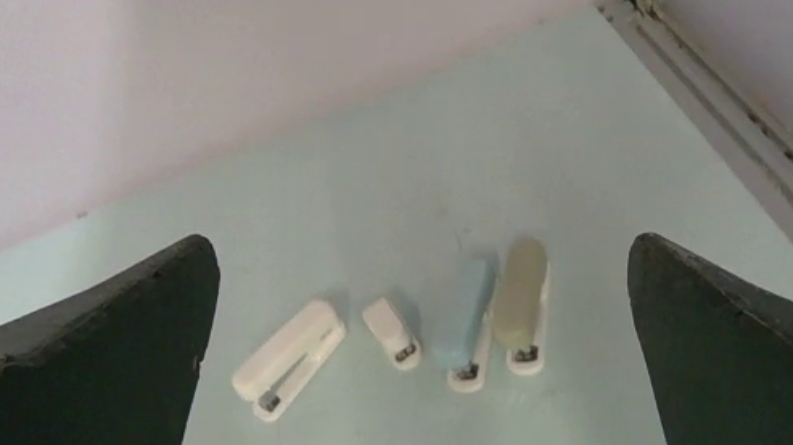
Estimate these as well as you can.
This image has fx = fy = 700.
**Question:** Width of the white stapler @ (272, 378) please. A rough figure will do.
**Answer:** 51 mm

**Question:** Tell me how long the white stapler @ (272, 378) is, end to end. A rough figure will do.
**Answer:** 96 mm

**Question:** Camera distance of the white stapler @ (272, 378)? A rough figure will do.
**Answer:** 560 mm

